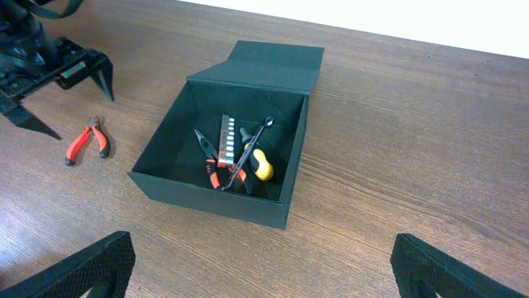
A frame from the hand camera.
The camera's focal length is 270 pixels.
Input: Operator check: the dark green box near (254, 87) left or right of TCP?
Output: left
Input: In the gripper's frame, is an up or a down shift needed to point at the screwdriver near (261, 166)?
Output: down
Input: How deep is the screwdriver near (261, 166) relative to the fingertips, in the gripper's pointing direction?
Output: 26.8 centimetres
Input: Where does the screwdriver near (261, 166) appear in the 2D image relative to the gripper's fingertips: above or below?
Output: above
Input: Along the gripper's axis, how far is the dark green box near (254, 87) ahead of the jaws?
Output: 34.2 centimetres
